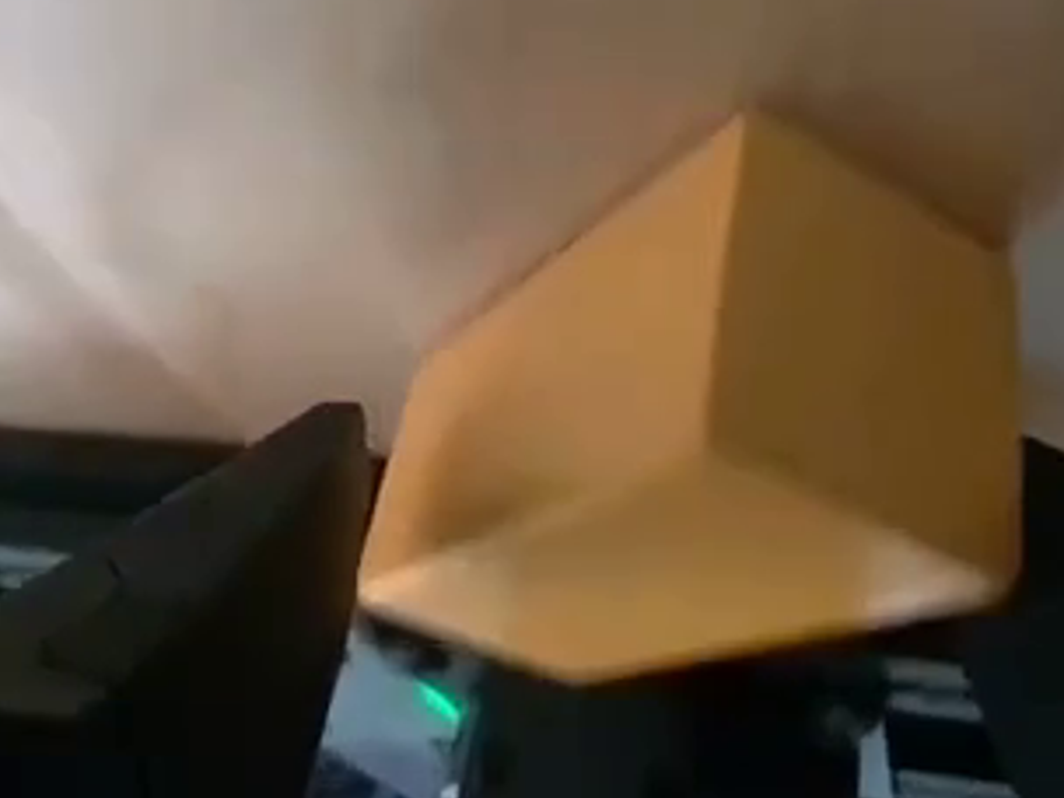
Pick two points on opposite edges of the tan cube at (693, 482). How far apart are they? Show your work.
Real size: about 4.1 cm
Edge pixels: (641, 190), (725, 655)
Apparent size = sqrt((725 - 641)^2 + (655 - 190)^2) = 473 px
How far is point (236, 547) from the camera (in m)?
0.076
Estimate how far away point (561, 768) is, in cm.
12.4
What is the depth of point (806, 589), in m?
0.087
